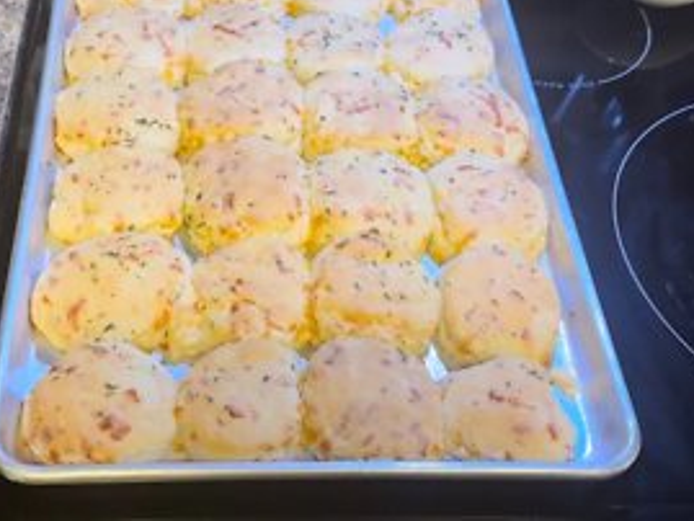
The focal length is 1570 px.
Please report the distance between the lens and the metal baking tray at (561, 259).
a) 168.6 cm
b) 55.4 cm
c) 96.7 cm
c) 96.7 cm
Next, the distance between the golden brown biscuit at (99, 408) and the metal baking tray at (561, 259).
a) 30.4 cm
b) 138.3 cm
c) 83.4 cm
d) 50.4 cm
a) 30.4 cm
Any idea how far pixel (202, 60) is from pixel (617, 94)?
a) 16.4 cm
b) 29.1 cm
b) 29.1 cm
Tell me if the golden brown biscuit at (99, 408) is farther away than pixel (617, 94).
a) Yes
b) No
b) No
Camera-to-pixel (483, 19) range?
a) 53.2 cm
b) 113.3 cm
b) 113.3 cm
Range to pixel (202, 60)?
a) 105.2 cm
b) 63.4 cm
a) 105.2 cm
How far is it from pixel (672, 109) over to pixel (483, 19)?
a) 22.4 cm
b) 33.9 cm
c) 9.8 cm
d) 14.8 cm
d) 14.8 cm
